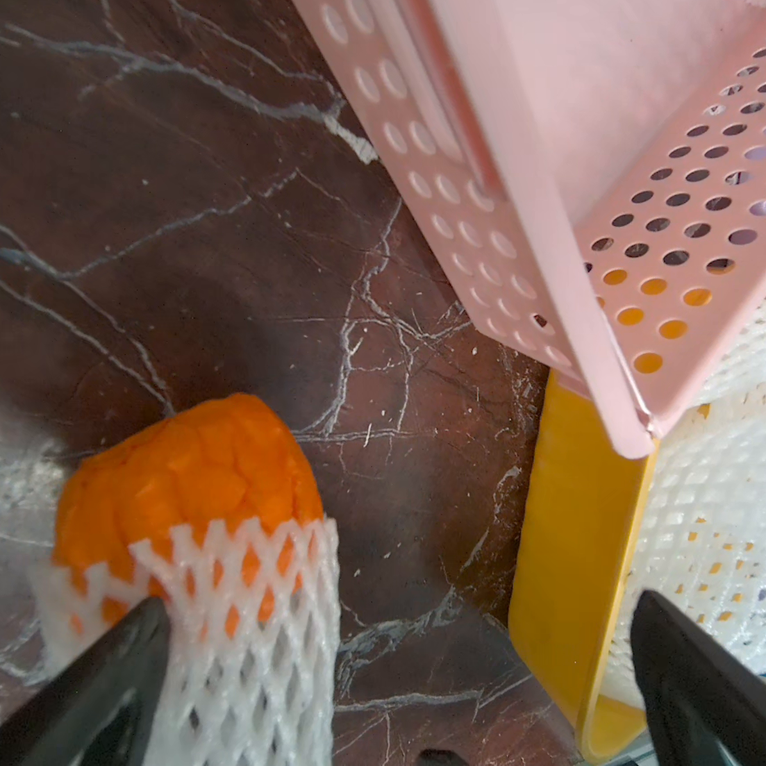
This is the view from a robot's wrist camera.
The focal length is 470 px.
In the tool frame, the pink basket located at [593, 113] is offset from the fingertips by 8.4cm to the right, 8.2cm up and 16.1cm forward.
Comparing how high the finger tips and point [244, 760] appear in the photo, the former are higher.
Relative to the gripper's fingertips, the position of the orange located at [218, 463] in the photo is higher.
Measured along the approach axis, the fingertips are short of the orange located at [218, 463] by 2.0cm.
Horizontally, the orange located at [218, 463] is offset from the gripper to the left.
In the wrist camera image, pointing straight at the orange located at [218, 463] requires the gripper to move up.
